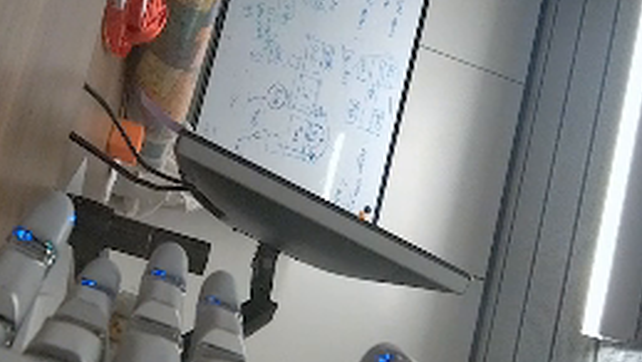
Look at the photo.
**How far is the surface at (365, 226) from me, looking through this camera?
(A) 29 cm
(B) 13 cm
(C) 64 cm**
(C)

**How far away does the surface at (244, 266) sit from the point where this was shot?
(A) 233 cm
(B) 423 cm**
(A)

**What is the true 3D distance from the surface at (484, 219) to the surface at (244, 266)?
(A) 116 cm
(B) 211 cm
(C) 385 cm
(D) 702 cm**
(A)

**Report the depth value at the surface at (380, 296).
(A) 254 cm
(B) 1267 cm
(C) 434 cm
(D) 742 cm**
(A)

